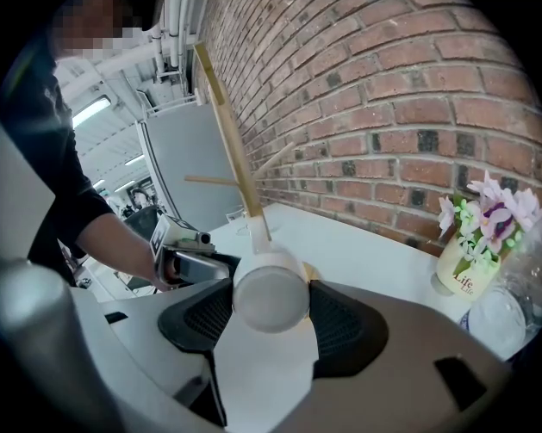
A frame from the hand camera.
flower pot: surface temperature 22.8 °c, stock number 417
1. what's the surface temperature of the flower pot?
22.8 °c
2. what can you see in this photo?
there's a wooden stand with pegs, a white cup-like thing between the gripper fingers, a pot of flowers, a white table, a brick wall and a person holding a device.
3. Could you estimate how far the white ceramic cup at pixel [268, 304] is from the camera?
Approximately 3.1in
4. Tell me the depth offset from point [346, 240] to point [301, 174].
Approximately 6.5in
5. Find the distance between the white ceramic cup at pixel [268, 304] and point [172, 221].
Approximately 8.0in
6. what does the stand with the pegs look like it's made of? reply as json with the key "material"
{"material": "wood"}
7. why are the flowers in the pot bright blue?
they're not blue, they're pale pink and purple
